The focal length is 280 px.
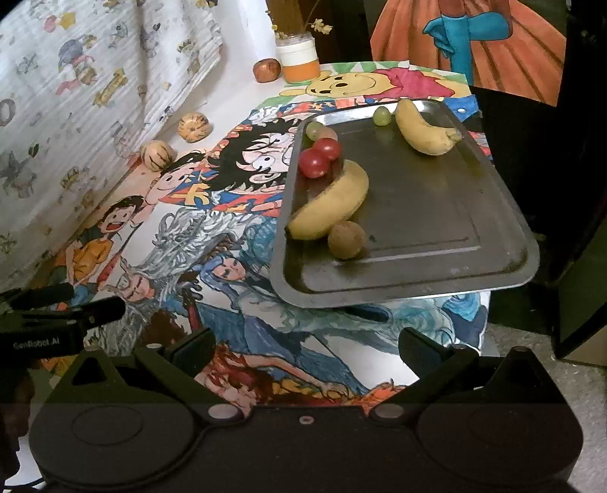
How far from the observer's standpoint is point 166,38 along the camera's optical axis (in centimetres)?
33.4

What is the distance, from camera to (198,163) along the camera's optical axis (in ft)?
1.23

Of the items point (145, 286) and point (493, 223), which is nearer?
point (493, 223)

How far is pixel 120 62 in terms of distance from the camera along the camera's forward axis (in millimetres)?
273

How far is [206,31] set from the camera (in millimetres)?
390

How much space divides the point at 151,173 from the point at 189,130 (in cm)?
9.4

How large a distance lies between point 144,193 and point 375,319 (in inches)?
14.17

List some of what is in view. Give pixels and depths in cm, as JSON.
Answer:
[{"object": "kiwi", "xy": [346, 240], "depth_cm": 20.1}, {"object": "tray", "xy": [493, 212], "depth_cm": 20.0}]

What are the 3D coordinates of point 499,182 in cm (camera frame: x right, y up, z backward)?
(17.1, 7.0, -20.3)

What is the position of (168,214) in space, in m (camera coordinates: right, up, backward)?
(-0.159, 0.055, -0.298)

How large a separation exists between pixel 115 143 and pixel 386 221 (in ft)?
1.28

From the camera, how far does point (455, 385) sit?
0.06 metres

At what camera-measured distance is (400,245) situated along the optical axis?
0.21 meters

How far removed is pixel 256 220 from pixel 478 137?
28.2 cm

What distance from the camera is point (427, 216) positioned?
220 millimetres

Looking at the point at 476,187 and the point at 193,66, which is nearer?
the point at 476,187

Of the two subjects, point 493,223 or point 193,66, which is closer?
point 493,223

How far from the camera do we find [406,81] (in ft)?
1.41
